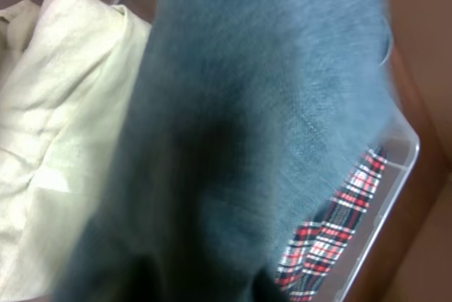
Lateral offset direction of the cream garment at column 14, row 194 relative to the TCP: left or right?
left
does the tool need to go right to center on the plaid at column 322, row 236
yes
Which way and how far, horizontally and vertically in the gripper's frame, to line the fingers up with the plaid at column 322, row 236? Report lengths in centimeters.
11.1 to the right and 10.7 down
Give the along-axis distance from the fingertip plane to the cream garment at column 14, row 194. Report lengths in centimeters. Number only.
7.2
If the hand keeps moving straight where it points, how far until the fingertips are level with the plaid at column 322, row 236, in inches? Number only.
5.6
